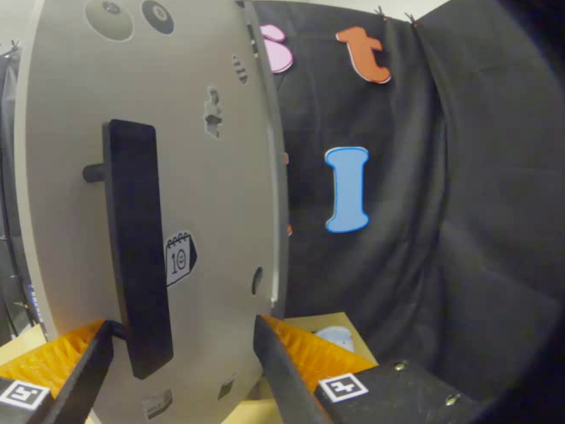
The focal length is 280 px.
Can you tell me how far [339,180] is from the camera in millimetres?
996

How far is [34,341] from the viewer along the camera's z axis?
1.931 ft

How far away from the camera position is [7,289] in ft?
2.325

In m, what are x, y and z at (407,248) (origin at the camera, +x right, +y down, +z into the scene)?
(0.537, 0.166, 1.094)

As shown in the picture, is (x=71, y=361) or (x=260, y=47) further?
(x=260, y=47)

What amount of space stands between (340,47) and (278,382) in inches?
45.43

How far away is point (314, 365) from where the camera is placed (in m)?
0.104

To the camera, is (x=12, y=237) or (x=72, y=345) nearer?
(x=72, y=345)

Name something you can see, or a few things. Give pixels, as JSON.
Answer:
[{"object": "grey cabinet door", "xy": [82, 151]}, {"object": "black vertical handle bar", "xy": [138, 237]}]

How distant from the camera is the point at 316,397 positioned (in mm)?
79

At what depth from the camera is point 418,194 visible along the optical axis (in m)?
1.054

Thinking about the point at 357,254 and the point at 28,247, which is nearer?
the point at 28,247

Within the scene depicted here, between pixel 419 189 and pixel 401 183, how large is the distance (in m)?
0.098

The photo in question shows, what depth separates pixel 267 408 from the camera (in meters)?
0.502

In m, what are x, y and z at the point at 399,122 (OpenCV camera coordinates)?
(0.489, -0.381, 0.993)

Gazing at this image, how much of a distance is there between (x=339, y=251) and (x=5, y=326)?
1.444m

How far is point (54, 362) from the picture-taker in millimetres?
71

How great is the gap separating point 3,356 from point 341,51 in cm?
174.0
